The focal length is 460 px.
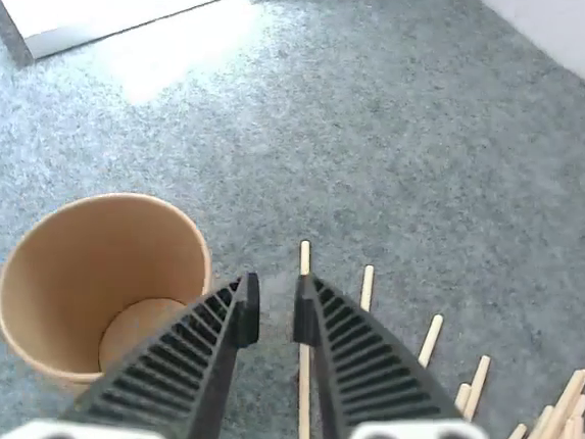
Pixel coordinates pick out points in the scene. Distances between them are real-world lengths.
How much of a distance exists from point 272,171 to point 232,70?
4.24 inches

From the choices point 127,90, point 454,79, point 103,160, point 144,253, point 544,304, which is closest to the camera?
point 144,253

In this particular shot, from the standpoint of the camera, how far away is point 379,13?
438 millimetres

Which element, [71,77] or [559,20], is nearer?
[71,77]

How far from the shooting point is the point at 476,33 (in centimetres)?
43.5

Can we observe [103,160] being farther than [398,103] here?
No

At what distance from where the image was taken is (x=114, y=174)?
323 mm

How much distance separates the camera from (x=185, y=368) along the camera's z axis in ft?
0.32

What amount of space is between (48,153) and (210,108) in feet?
0.39

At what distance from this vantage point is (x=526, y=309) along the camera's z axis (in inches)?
11.59

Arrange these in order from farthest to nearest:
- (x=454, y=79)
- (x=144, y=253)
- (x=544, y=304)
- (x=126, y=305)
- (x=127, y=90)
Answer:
(x=454, y=79) → (x=127, y=90) → (x=544, y=304) → (x=126, y=305) → (x=144, y=253)

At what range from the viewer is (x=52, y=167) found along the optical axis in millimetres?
322

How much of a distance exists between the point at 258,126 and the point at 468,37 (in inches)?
8.96

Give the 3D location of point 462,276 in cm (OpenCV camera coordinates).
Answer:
(11.2, 3.7, 30.3)

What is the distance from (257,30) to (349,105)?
0.381 feet

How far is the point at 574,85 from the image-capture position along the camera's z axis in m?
0.41

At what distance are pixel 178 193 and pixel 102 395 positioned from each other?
24.5cm

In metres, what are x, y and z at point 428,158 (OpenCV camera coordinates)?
(0.104, -0.046, 0.351)

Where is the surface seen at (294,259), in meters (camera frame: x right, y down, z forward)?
(0.001, 0.026, 0.300)

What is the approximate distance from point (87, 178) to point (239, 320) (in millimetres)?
245

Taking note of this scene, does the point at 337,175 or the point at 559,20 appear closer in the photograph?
the point at 337,175

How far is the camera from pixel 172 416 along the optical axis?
0.08 metres

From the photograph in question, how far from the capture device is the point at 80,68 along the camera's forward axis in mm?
371
